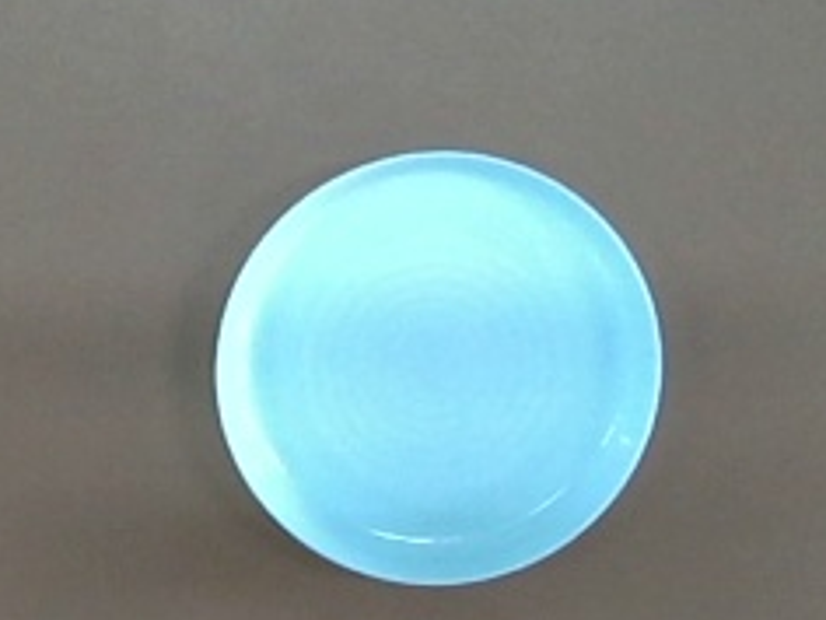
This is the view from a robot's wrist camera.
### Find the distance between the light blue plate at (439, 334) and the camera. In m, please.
Maybe 0.568 m.

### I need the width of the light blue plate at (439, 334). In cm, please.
Something like 18.3 cm.

